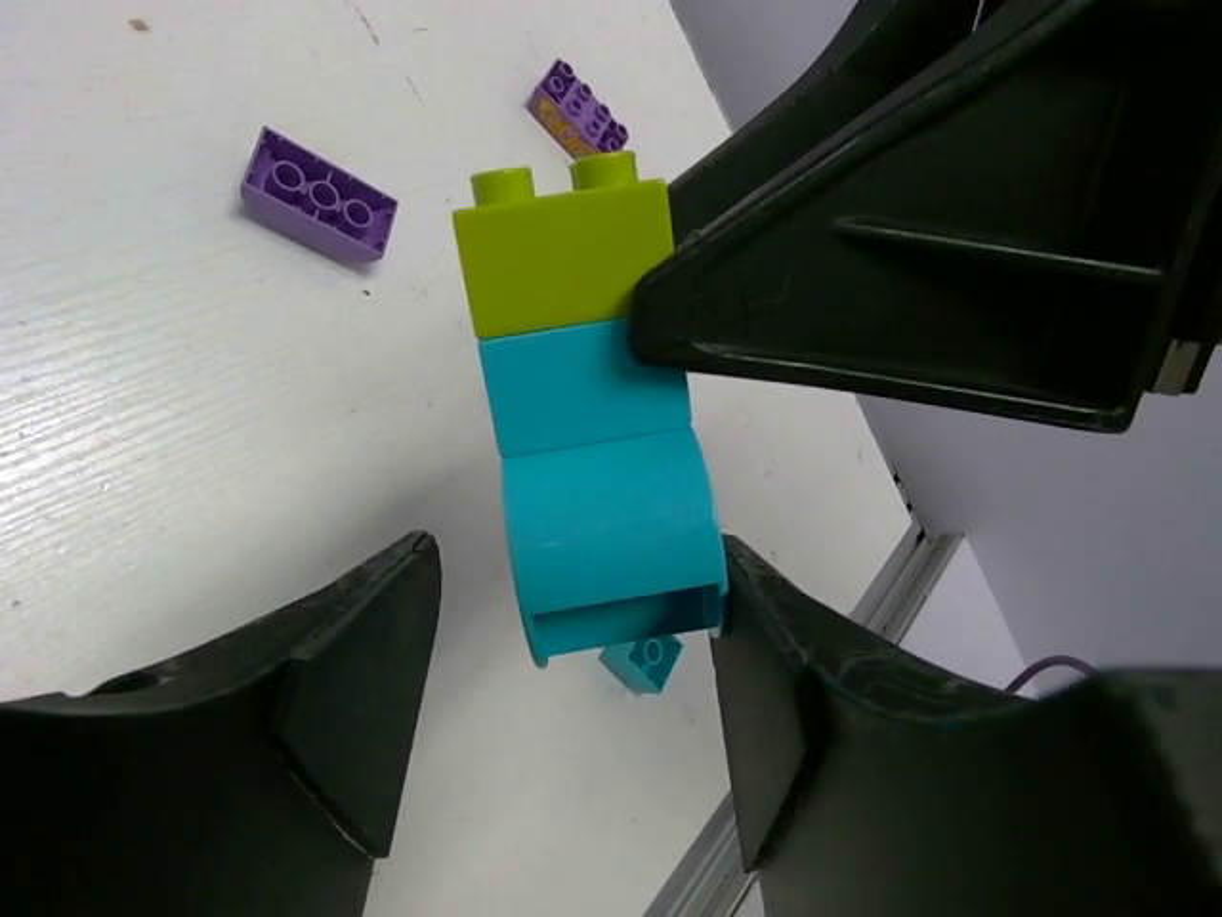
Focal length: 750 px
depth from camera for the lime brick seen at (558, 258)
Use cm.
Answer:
approx. 11 centimeters
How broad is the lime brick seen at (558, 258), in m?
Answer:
approx. 0.02 meters
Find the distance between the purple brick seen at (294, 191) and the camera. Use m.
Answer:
approx. 0.32 meters
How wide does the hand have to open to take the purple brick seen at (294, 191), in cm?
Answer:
approx. 4 centimeters
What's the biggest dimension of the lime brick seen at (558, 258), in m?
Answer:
approx. 0.03 meters
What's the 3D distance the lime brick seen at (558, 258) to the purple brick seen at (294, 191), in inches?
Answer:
approx. 10 inches
